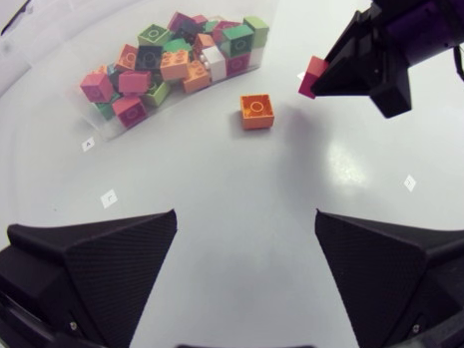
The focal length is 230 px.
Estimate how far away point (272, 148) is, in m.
0.235
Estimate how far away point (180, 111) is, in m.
0.255
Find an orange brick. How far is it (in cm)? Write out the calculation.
Location: (256, 110)
Edges: (241, 113), (273, 110)
Span in the image = sqrt((273 - 241)**2 + (113 - 110)**2) = 32 px
True span ~ 3.4 cm
Distance from the camera = focal length * true span / span in the image = 230 * 3.4 / 32 = 24.4 cm
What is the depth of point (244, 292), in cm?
17.2
